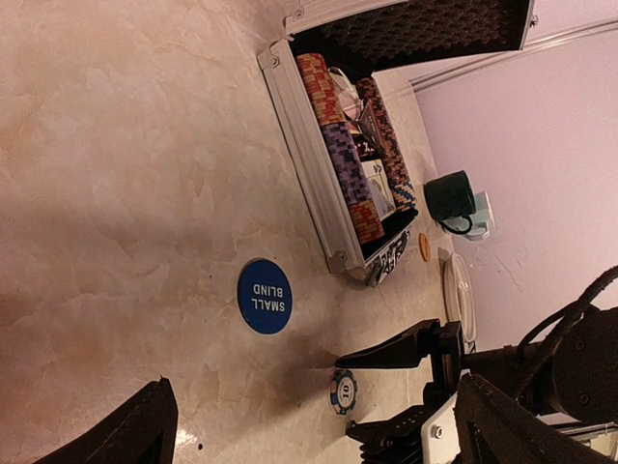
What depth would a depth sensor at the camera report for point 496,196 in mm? about 778 millimeters
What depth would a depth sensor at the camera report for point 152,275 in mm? about 156 millimeters
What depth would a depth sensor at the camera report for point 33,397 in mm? about 93 millimeters
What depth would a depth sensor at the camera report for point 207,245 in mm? about 191 millimeters
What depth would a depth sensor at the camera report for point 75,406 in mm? about 107 millimeters
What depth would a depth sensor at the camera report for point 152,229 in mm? about 162 millimeters
